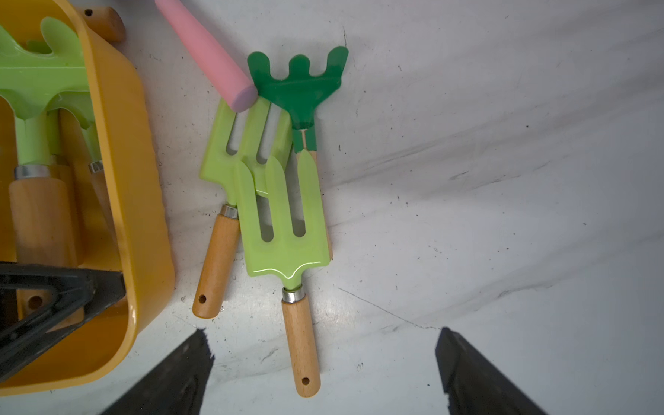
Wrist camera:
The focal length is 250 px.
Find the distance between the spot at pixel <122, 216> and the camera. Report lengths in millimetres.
I'd say 158 mm.

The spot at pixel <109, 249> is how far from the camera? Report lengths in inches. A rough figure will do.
Around 8 in.

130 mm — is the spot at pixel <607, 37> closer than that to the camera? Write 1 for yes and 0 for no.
0

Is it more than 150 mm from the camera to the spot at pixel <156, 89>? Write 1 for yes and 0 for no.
1

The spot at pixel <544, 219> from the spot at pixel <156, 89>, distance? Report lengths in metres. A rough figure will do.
I'd say 0.36 m.

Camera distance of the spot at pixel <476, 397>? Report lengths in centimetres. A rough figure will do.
I'd estimate 8 cm.

